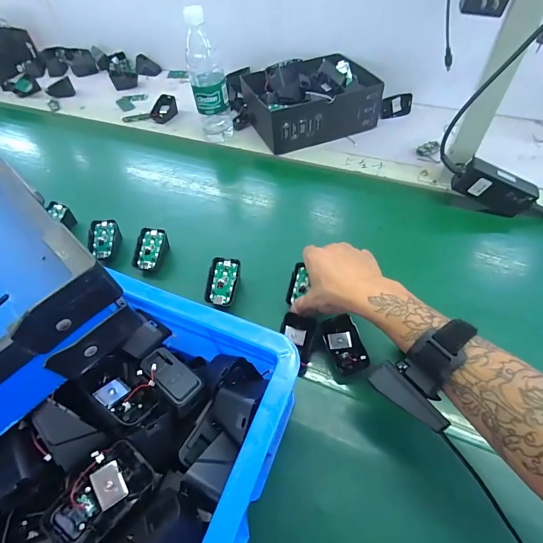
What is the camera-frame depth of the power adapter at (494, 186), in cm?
51.3
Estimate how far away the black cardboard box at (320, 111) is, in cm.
69.1
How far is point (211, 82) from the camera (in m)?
0.61
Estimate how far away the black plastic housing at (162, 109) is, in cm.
77.2
